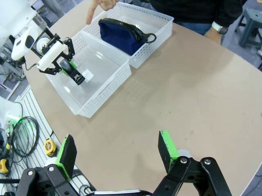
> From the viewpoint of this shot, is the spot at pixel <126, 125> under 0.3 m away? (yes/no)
No
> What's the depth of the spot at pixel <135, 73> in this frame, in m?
0.468 m
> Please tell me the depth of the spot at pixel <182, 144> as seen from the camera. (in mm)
354 mm
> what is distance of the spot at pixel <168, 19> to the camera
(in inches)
17.1 in
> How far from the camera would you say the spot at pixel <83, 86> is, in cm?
50.5 cm
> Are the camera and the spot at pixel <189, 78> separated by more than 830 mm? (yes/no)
No
